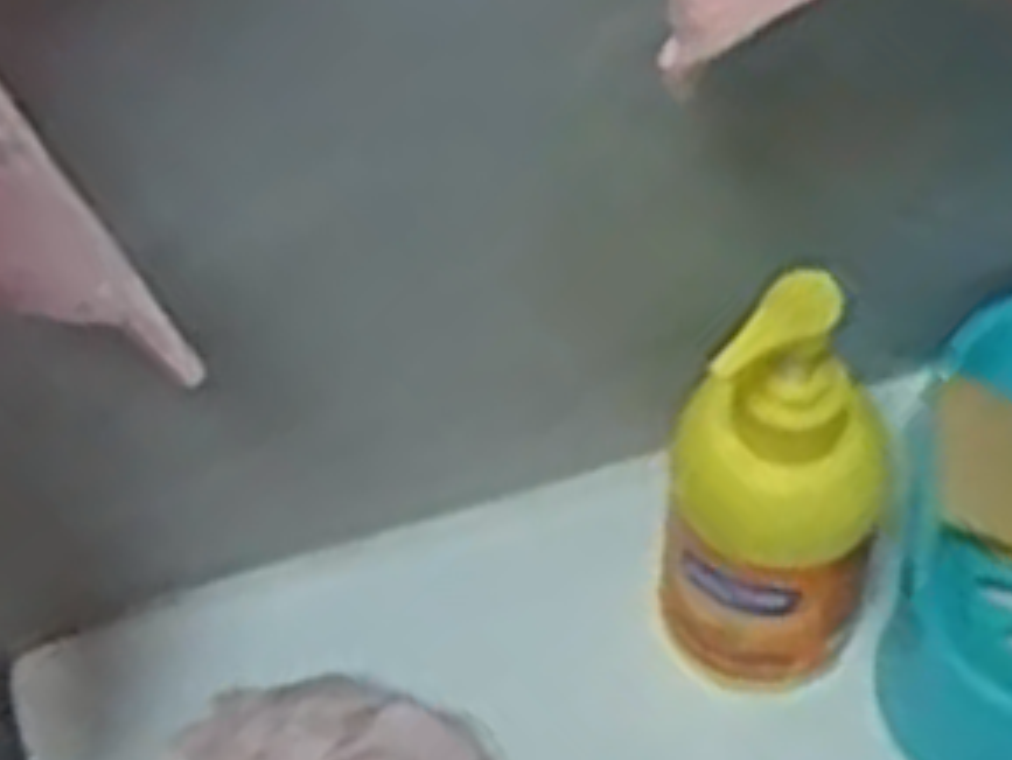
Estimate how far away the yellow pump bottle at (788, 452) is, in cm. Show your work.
Edges: (802, 267), (767, 690)
Actual span ~ 12.1 cm
Apparent span = sqrt((802 - 767)**2 + (690 - 267)**2) = 424 px
Focal length ~ 2350 px
Distance from the camera = focal length * actual span / apparent span = 2350 * 12.1 / 424 = 67.1 cm
